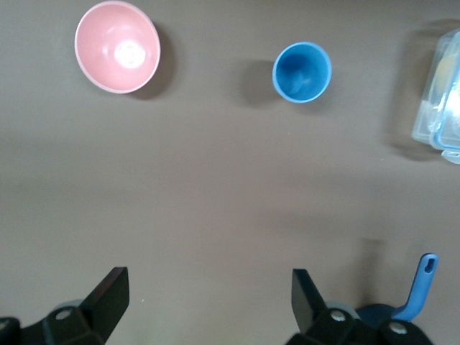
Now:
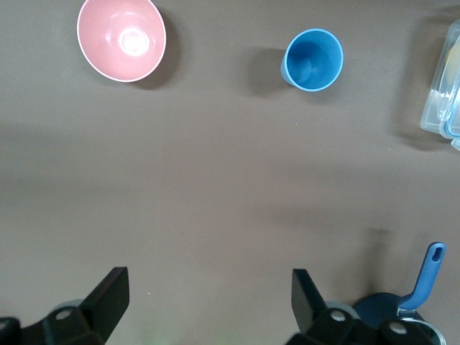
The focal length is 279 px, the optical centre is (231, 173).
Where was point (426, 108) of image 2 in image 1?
[418, 119]
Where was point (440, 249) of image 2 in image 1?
[433, 260]
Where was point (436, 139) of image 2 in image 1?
[428, 150]
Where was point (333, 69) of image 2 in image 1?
[321, 81]
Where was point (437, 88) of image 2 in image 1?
[427, 100]
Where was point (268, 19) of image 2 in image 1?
[260, 32]
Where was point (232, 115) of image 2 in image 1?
[225, 125]
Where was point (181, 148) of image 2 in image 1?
[175, 157]
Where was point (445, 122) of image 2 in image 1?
[435, 133]
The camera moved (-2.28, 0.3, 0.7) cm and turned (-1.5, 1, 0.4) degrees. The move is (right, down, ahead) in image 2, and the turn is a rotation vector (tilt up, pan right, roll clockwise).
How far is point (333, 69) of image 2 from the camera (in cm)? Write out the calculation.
In image 1: (321, 81)
Lens distortion: small
Without the rotation = (321, 81) rotated by (1.5, -1, -0.4) degrees = (316, 73)
Shift in x = 316 - 333 = -17 px
Pixels from centre = 316 - 231 = 85 px
Depth = (focal length * move right - pixels from centre * move ahead) / shift = (279 * (-2.28) - 85 * 0.7) / (-17) = (-636.12 - 59.5) / (-17) = -695.62 / (-17) = 40.9 cm
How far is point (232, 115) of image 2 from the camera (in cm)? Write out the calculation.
In image 1: (225, 125)
Lens distortion: small
Without the rotation = (225, 125) rotated by (1.5, -1, -0.4) degrees = (220, 117)
Shift in x = 220 - 232 = -12 px
Pixels from centre = 220 - 231 = -11 px
Depth = (focal length * move right - pixels from centre * move ahead) / shift = (279 * (-2.28) - (-11) * 0.7) / (-12) = (-636.12 - (-7.7)) / (-12) = -628.42 / (-12) = 52.4 cm
